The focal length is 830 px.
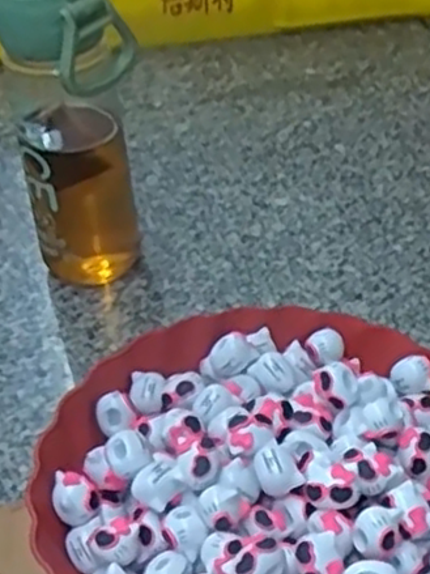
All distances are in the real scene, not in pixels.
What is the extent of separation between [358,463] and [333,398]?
5.6 centimetres

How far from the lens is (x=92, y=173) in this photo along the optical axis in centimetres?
57.6

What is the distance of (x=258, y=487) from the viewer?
40.9 centimetres

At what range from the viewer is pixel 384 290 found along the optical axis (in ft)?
1.966

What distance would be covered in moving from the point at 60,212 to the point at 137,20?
1.187ft

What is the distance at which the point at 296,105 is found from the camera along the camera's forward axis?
812 millimetres

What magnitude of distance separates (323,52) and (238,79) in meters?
0.099

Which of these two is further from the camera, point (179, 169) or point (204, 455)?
point (179, 169)

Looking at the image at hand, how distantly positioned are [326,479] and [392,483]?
0.036 metres

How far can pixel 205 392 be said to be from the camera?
459mm

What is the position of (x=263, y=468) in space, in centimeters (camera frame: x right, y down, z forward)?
(2.4, 8.9, 40.1)

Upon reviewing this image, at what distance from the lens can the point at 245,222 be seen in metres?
0.666

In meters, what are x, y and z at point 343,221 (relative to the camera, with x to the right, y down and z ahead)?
(0.102, -0.050, 0.664)

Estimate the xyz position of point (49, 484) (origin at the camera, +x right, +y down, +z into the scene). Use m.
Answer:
(-0.084, 0.100, 0.417)

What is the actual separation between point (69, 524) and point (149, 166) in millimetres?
391

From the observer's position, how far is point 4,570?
42.3 cm

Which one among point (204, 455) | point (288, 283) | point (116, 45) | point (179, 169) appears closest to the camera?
point (204, 455)

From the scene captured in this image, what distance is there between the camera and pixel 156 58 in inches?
34.43

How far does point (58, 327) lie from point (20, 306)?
38 mm

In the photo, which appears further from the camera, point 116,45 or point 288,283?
point 288,283

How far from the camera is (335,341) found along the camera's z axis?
0.488 m

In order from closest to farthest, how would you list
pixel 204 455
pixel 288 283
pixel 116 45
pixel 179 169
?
pixel 204 455
pixel 116 45
pixel 288 283
pixel 179 169
